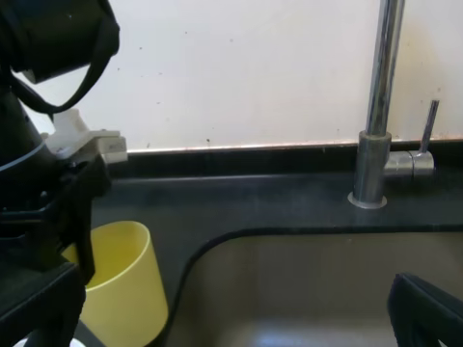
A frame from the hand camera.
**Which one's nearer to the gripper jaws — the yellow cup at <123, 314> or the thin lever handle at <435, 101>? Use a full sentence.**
Out of the yellow cup at <123, 314> and the thin lever handle at <435, 101>, the TCP is closer to the yellow cup.

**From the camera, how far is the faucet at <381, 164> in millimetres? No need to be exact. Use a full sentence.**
The range from the camera to the faucet at <381, 164> is 364 mm.

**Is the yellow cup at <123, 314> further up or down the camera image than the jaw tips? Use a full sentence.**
In the camera image, the yellow cup at <123, 314> appears further down.

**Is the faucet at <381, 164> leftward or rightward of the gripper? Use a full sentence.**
To center on the faucet at <381, 164>, the arm must translate right.

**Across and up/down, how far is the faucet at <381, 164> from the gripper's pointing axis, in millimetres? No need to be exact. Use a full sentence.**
To line the gripper up with the faucet at <381, 164> in its own frame, it should move 159 mm to the right and 86 mm down.

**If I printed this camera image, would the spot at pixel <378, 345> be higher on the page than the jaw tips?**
No.

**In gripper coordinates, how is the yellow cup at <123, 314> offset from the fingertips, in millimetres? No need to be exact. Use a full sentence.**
The TCP reaches the yellow cup at <123, 314> after a tool-frame translation of 79 mm to the left, 108 mm down and 67 mm forward.

